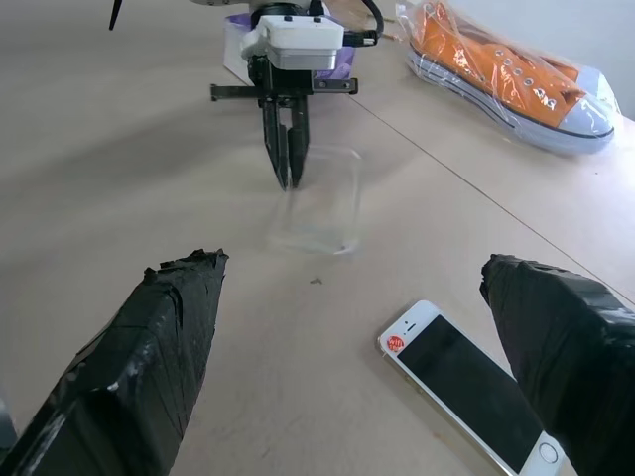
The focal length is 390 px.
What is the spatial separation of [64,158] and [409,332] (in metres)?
0.302

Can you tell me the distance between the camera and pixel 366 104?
0.462 meters

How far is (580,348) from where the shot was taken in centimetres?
6.5

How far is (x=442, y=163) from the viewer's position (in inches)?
15.97

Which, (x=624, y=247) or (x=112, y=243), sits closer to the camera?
(x=112, y=243)

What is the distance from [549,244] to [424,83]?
0.288m

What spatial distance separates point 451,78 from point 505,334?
0.431 m

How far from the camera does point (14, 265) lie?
0.248m

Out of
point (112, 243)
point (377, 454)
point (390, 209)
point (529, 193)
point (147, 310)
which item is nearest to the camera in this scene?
point (147, 310)

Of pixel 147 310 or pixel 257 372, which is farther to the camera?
pixel 257 372

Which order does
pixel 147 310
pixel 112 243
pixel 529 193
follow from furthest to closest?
pixel 529 193
pixel 112 243
pixel 147 310

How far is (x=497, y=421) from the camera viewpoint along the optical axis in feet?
0.742

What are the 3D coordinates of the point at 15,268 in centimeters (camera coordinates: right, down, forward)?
(-19.0, 2.0, 24.7)

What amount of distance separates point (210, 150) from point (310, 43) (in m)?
0.150

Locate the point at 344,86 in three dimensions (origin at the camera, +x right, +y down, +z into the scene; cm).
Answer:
(3.0, -14.1, 36.5)

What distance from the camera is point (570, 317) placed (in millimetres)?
68

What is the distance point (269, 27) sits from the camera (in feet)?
0.783

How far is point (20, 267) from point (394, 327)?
24.5cm

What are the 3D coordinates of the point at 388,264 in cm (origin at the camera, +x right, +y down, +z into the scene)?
(5.7, 2.0, 29.6)

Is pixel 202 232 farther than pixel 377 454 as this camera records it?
Yes

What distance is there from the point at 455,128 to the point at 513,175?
0.090m

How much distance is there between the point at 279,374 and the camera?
0.753 feet

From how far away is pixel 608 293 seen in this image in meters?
0.070
